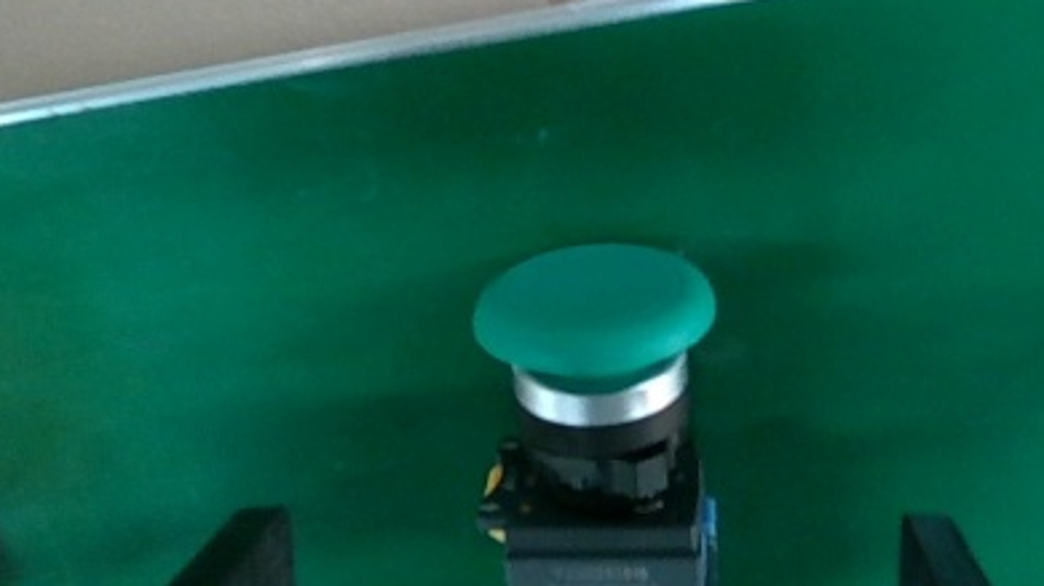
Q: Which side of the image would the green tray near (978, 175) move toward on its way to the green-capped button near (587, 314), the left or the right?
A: Left
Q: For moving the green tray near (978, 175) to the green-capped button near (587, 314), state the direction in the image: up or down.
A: Down
